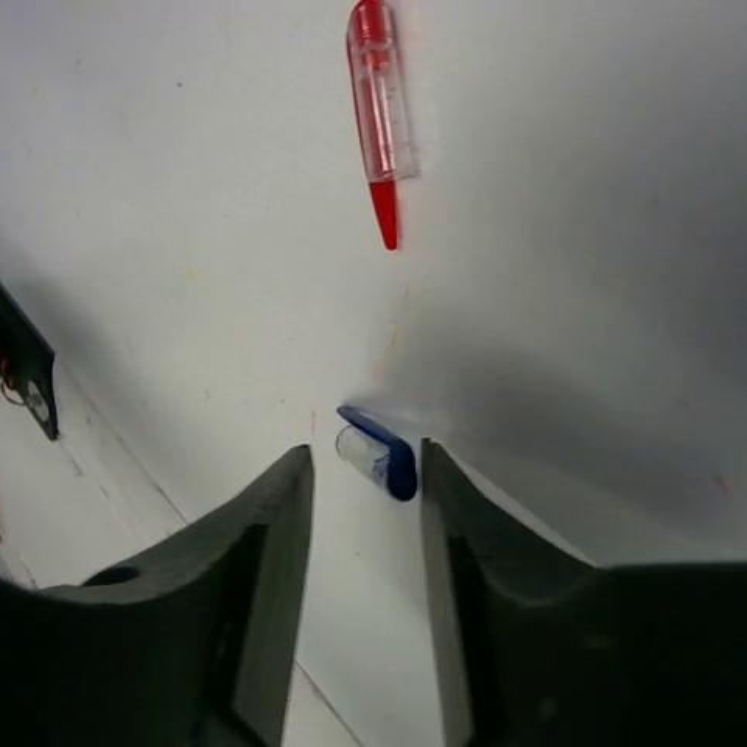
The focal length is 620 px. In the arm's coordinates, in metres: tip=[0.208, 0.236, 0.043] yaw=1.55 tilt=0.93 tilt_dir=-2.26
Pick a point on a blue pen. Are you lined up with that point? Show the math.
Blue pen: at (364, 444)
Where the gripper would land if it went straight down: (423, 432)
Gap right in the image ≈ -0.021 m
Gap up in the image ≈ -0.009 m
Image right, in the arm's axes = (cos(yaw), sin(yaw)) = (cos(1.55), sin(1.55)) = (0.021, 1.000)
Image up, in the arm's axes = (-sin(yaw), cos(yaw)) = (-1.000, 0.021)
Move = gap right × image right + gap up × image up = -0.021 × (0.021, 1.000) + (-0.009) × (-1.000, 0.021) = (0.009, -0.021) m
New position = tip + move = (0.208, 0.236) + (0.009, -0.021) = (0.217, 0.215) m
Length of the move = √(0.009² + (-0.021)²) = 0.023 m
Lined up (within 0.02 m)? 0.023 ≥ 0.02, so no
